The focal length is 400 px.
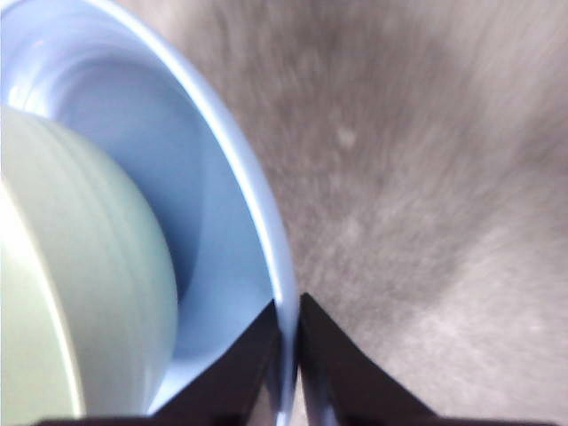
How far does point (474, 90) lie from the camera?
0.151 m

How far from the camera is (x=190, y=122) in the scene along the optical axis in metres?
0.137

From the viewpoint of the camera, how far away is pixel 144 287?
11.6cm

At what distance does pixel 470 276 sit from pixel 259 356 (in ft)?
0.345

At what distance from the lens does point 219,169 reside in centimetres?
13.4

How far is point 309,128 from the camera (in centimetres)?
18.4

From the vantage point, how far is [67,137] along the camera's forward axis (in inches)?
4.73

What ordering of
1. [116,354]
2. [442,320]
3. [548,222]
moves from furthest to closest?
[442,320]
[548,222]
[116,354]

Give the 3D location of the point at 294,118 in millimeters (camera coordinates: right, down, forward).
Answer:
(1, -44, 187)

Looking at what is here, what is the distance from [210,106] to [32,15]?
0.090 metres

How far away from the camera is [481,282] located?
0.508 ft

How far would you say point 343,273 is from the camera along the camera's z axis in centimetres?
18.0

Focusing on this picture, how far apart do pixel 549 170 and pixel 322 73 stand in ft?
0.321

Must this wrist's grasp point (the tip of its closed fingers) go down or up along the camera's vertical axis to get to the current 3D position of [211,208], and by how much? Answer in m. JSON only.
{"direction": "up", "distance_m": 0.031}

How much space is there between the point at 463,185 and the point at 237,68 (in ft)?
0.401

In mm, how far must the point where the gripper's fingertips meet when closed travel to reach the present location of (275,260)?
27

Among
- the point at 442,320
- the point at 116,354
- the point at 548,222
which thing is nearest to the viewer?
the point at 116,354

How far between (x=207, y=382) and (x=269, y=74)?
15.3 cm

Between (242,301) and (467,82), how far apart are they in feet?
0.381

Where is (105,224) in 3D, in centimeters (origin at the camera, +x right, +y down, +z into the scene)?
(-5.2, 0.3, 11.1)

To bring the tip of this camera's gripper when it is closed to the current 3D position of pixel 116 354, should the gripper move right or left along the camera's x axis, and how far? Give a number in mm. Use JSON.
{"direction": "left", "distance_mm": 46}

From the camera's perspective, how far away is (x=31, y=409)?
15.3cm

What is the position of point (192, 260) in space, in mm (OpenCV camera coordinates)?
(-37, 18, 150)

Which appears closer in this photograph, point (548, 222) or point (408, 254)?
point (548, 222)

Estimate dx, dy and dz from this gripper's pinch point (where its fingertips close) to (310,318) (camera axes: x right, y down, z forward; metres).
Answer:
(0.004, -0.002, -0.019)

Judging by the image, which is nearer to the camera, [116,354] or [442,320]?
[116,354]
